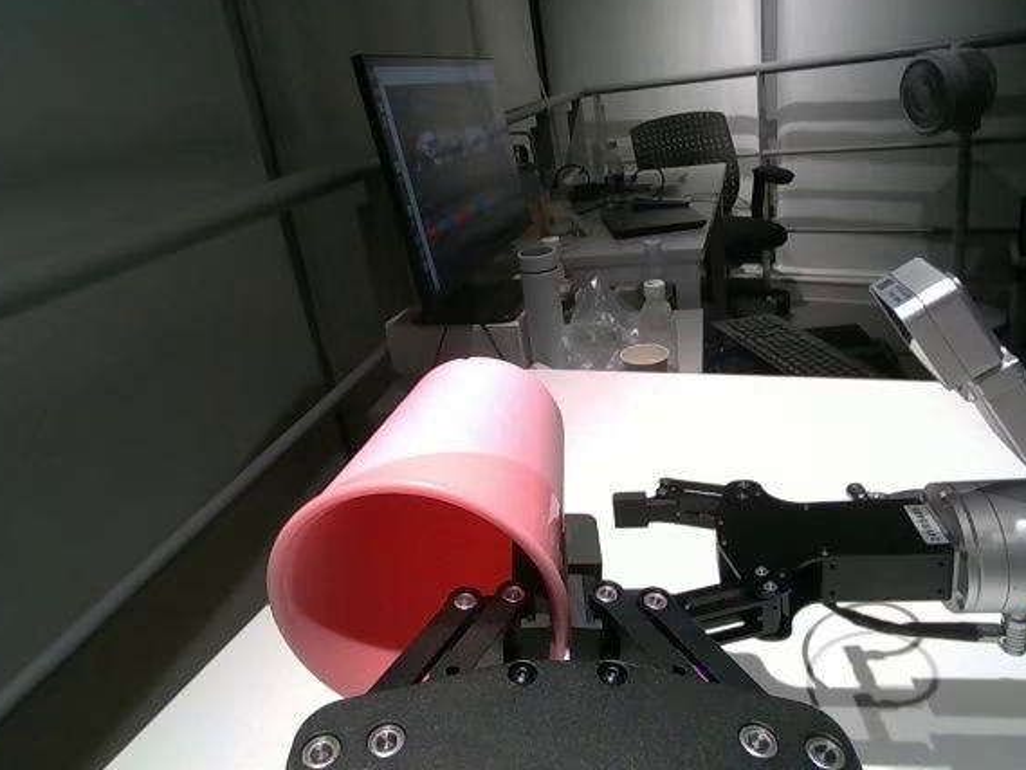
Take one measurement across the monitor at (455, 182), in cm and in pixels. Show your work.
Actual size ≈ 37.0 cm
Edges: (421, 59), (480, 271)
Size in pixels = sqrt((480 - 421)^2 + (271 - 59)^2) = 220 px
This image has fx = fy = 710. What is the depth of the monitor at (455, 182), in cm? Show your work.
Distance from the camera = focal length * actual size / size in pixels = 710 * 37.0 / 220 = 119.4 cm
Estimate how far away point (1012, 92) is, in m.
2.64
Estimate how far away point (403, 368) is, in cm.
134.1
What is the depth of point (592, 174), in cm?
318.0
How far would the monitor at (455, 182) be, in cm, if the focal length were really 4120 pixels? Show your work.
Distance from the camera = focal length * actual size / size in pixels = 4120 * 37.0 / 220 = 692.9 cm
